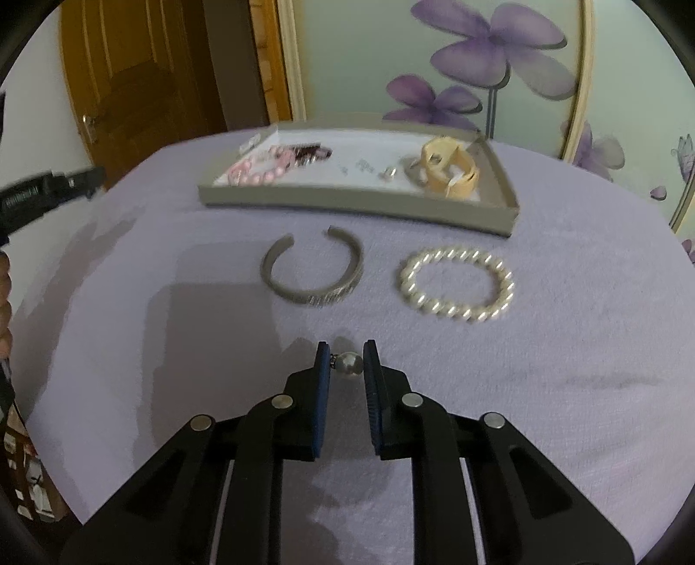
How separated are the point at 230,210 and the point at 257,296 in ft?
0.391

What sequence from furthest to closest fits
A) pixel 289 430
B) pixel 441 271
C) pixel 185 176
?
pixel 185 176, pixel 441 271, pixel 289 430

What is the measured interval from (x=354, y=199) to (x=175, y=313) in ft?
0.521

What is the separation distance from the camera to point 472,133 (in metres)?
0.282

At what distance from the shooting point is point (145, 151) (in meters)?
0.968

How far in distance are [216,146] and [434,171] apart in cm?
37.7

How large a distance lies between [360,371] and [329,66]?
76.0 centimetres

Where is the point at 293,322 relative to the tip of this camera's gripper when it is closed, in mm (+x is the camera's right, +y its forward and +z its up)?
(-32, 24, 13)

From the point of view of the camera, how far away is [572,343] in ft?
0.409

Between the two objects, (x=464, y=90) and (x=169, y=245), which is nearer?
(x=169, y=245)

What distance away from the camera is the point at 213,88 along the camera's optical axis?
1287 mm

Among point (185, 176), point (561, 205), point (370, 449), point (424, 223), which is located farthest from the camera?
point (185, 176)

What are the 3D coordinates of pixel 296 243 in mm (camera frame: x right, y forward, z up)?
(-38, 198, 30)

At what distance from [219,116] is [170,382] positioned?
196.4 cm

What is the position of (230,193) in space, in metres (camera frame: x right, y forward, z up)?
(-0.110, 0.225, 0.083)

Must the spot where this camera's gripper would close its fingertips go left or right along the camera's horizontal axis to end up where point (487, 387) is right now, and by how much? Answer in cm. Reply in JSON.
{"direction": "right", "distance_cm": 7.2}

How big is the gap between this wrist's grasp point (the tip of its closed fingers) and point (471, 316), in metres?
0.075

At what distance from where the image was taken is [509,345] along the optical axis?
132mm

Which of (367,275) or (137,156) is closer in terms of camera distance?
(367,275)

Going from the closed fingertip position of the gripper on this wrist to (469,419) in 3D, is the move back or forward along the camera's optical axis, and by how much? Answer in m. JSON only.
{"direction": "back", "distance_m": 0.060}

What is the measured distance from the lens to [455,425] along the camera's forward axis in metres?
0.068

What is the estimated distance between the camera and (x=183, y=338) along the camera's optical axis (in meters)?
0.148

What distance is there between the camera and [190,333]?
150 mm

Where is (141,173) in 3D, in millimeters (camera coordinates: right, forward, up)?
(-408, 382, 216)

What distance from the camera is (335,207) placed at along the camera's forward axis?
0.212 meters

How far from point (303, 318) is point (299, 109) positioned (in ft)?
2.407

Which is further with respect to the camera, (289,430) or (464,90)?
(464,90)
